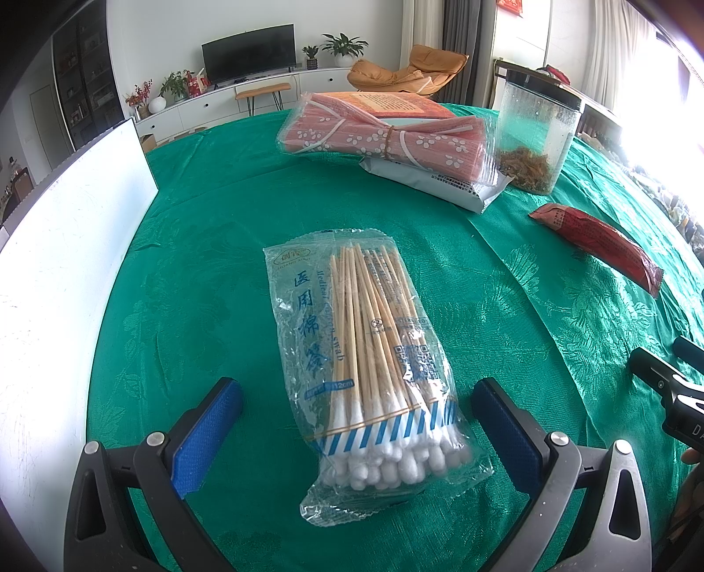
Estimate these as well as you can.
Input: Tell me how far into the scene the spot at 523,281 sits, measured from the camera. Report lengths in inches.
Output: About 5.8 in.
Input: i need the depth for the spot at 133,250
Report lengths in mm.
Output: Looks like 168 mm.
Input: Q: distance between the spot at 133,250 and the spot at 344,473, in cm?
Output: Just about 22.9 cm.
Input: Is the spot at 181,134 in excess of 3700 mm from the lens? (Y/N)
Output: N.
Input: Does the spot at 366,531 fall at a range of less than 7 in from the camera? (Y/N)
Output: Y.
